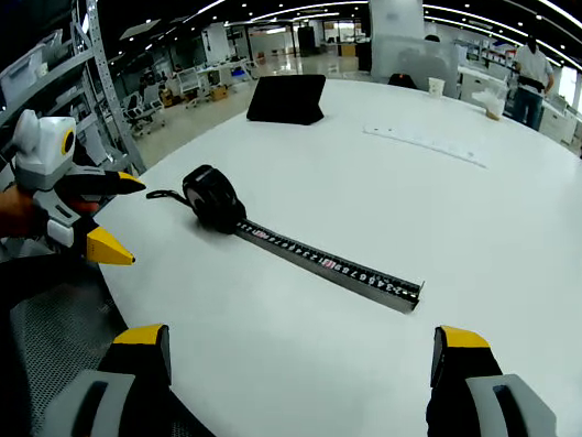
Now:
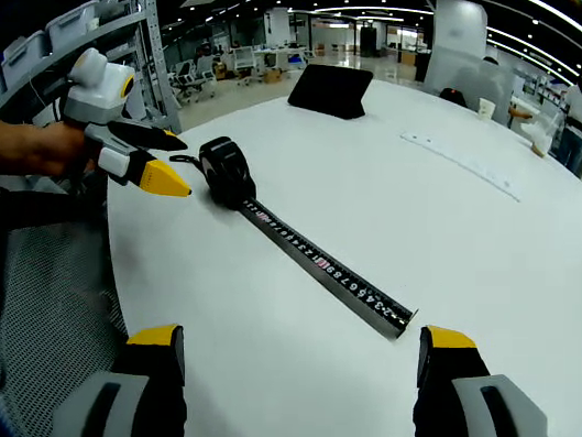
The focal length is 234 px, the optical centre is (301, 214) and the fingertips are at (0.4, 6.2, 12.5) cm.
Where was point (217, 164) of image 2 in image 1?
[205, 193]
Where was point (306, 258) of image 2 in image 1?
[312, 262]
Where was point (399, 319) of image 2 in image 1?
[410, 293]
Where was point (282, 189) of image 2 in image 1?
[270, 204]
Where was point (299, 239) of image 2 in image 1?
[301, 247]
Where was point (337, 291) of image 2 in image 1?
[348, 284]
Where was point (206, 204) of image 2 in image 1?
[199, 234]
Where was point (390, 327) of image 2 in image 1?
[403, 302]
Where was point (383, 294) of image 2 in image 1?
[390, 276]
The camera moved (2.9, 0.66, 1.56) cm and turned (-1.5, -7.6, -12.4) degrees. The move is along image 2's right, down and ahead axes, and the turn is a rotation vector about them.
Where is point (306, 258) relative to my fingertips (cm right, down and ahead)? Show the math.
Match in image 1: (312, 262)
Lens distortion: small
With the camera's turn undone = (312, 262) rotated by (1.5, 7.6, 12.4) degrees = (333, 261)
Disparity in x = 333 − 306 = 27 px
Pixels from centre = 333 − 301 = 32 px
Depth = (focal length × move right − pixels from centre × move ahead) ÷ disparity = (234 × 2.9 − 32 × 1.56) ÷ 27 = (678.6 − 49.92) ÷ 27 = 628.68 ÷ 27 = 23.3 cm
Right of the camera = (x − centre x) × depth ÷ focal length = (306 − 301) × 23.3 ÷ 234 = 0.5 cm
Down from the camera = (y − centre y) × depth ÷ focal length = (258 − 214) × 23.3 ÷ 234 = 4.4 cm
Offset = (right, down, depth) − fingertips = (0.5, 4.4, 23.3) − (0.4, 6.2, 12.5) = (0.1, -1.8, 10.8) cm
Between the fingers? no
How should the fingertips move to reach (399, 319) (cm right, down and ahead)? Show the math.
Match in image 1: (410, 293)
Lens distortion: significant, but it mostly cancels in the depth
With the camera's turn undone = (410, 293) rotated by (1.5, 7.6, 12.4) degrees = (428, 318)
Disparity in x = 428 − 399 = 29 px
Pixels from centre = 428 − 301 = 127 px
Depth = (focal length × move right − pixels from centre × move ahead) ÷ disparity = (234 × 2.9 − 127 × 1.56) ÷ 29 = (678.6 − 198.12) ÷ 29 = 480.48 ÷ 29 = 16.6 cm
Right of the camera ≈ 8.0 cm
Down from the camera ≈ 8.6 cm
Offset = (right, down, depth) − fingertips = (8.0, 8.6, 16.6) − (0.4, 6.2, 12.5) = (7.6, 2.4, 4.1) cm
Between the fingers? no
